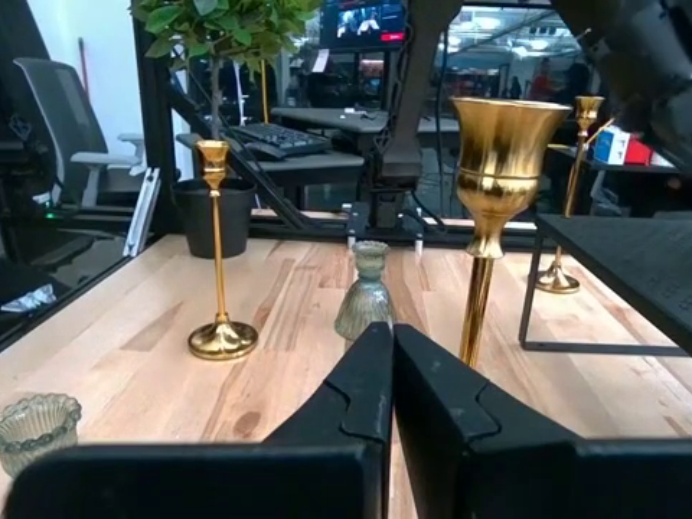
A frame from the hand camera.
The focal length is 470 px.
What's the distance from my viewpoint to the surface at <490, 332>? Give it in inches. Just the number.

19.9

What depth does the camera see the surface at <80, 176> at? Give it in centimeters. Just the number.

202.0

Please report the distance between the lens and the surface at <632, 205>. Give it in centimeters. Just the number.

235.4

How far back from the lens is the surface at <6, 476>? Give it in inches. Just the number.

12.0

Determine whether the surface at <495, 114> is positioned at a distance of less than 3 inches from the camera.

No

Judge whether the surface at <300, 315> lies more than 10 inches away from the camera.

Yes

